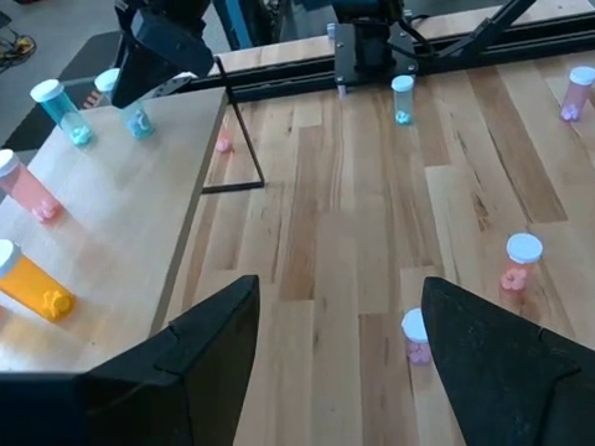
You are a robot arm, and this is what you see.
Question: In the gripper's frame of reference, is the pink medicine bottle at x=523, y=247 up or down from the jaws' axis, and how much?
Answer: 7.4 cm down

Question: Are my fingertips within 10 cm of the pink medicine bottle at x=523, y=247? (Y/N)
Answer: N

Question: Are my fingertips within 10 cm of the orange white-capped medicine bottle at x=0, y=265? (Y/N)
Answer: N

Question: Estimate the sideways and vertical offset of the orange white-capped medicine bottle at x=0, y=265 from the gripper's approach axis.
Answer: 18.8 cm left, 4.3 cm down

